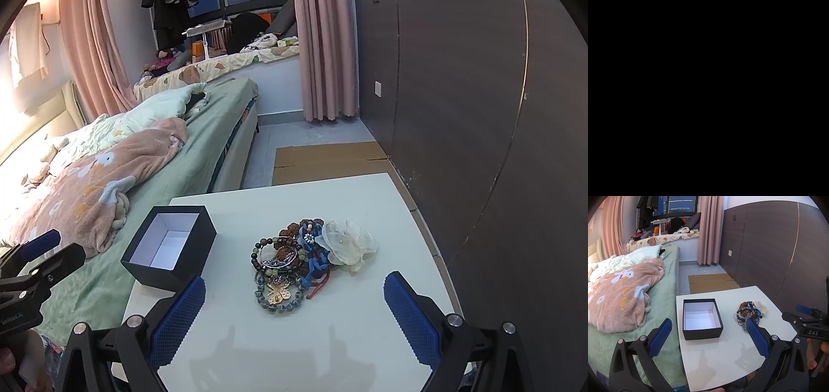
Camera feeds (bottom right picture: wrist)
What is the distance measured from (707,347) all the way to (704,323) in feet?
0.282

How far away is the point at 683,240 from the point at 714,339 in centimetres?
173.3

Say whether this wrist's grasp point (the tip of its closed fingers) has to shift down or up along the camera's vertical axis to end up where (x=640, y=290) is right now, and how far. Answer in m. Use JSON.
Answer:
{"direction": "up", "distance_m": 0.046}

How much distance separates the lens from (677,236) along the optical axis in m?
1.413

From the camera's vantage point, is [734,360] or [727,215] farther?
[727,215]

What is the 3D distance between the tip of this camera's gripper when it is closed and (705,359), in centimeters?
16.3

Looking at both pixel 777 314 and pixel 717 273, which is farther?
pixel 717 273

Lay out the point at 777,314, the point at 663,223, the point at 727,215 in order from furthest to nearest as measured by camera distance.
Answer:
1. the point at 663,223
2. the point at 727,215
3. the point at 777,314

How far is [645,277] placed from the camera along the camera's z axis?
417 millimetres

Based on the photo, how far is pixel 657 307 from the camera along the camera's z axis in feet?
1.111

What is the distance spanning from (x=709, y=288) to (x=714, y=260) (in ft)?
2.682

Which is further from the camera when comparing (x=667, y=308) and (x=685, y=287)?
(x=685, y=287)

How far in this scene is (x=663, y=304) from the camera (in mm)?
353

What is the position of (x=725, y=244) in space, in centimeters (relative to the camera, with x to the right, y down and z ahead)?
(30.7, -88.8, 151.8)

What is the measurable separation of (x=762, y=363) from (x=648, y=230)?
292.5cm

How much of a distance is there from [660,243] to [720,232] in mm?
1123

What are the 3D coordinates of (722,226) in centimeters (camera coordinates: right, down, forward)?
(26.1, -127.5, 143.7)

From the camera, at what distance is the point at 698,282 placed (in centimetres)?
133.7

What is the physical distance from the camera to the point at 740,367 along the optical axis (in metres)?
0.182

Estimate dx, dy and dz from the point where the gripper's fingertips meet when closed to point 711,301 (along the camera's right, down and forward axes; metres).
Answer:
(0.010, -0.005, 0.186)

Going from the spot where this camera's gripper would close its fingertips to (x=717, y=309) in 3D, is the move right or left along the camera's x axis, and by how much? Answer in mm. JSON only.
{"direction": "right", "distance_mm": 28}

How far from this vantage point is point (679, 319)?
301mm

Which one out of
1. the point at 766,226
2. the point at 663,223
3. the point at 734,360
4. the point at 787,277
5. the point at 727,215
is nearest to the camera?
the point at 734,360

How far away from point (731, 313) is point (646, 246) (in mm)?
1101

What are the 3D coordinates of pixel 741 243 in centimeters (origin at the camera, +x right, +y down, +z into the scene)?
(44.9, -66.9, 108.6)

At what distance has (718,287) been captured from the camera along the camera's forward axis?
1276 mm

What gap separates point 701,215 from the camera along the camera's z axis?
1.171 m
